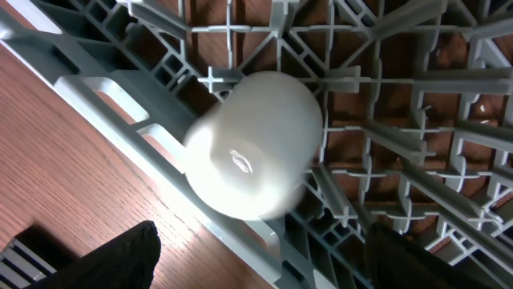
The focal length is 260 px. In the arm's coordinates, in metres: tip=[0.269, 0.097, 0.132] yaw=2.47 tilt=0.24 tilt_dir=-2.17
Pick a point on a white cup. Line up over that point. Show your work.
White cup: pixel (252, 141)
Spot straight below the gripper: (257, 194)
Offset right in the picture ≈ -0.003 m
Offset up in the picture ≈ 0.027 m
Picture right, in the arm's axes = (cos(yaw), sin(yaw)) = (cos(2.47), sin(2.47)) = (-0.783, 0.622)
Picture up, in the arm's axes = (-sin(yaw), cos(yaw)) = (-0.622, -0.783)
Move = offset right * picture right + offset up * picture up = -0.003 * (-0.783, 0.622) + 0.027 * (-0.622, -0.783) = (-0.014, -0.023) m
New position = tip + move = (0.269, 0.097) + (-0.014, -0.023) = (0.255, 0.074) m
Length of the move = sqrt((-0.014)^2 + (-0.023)^2) = 0.027 m
Already lined up (within 0.02 m)? 0.027 >= 0.02, so no
